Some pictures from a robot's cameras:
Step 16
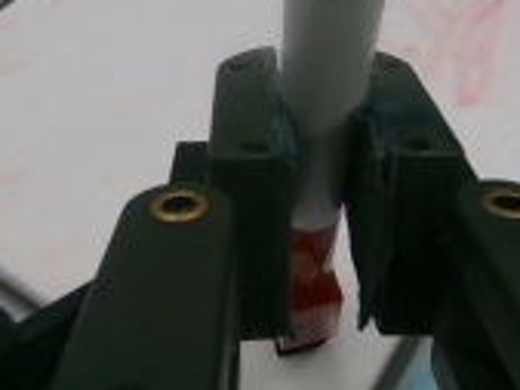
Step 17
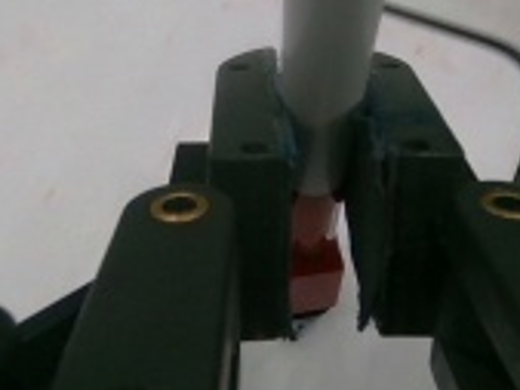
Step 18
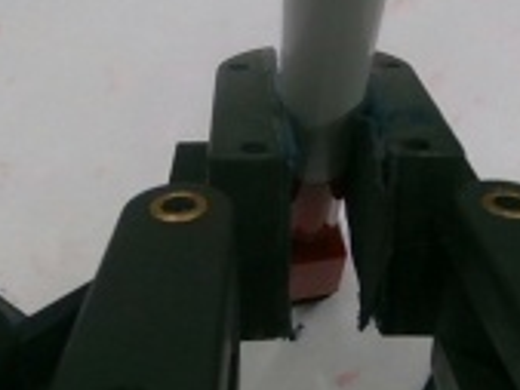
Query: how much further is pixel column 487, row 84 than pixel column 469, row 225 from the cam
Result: 7.9 centimetres.
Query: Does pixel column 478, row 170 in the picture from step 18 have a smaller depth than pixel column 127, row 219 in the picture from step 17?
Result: No.
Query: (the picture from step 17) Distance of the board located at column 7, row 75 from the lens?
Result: 16.7 centimetres.
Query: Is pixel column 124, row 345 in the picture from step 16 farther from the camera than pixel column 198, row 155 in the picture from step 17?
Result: No.
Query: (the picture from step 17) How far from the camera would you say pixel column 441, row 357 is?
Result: 8.5 centimetres.
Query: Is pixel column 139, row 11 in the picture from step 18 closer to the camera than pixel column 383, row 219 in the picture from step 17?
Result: No.
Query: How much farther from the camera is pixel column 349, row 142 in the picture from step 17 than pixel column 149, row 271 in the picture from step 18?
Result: 3.1 centimetres.
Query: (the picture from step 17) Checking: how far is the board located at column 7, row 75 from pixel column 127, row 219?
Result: 11.0 centimetres.
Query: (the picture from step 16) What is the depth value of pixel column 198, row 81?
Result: 18.3 centimetres.
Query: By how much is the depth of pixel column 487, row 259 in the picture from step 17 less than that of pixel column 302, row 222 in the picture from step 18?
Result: 4.0 centimetres.
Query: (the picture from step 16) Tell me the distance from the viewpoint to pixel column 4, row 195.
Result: 16.3 centimetres.
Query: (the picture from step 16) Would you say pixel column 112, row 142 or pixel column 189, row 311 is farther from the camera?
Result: Pixel column 112, row 142.
